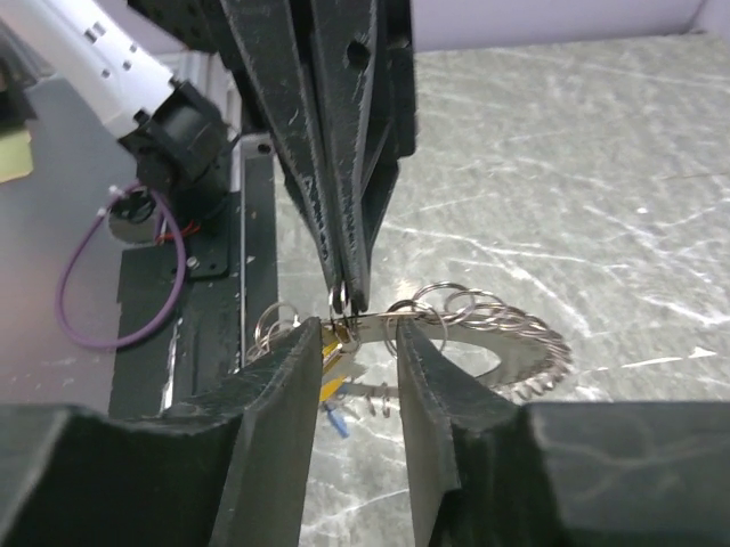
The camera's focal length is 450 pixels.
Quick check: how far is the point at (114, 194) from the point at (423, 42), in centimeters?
49.9 cm

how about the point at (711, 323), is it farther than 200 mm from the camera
yes

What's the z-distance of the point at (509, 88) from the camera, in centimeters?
63.8 cm

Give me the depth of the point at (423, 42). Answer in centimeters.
69.8 cm

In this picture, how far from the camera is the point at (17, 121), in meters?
0.581 m

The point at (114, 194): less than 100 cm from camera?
yes

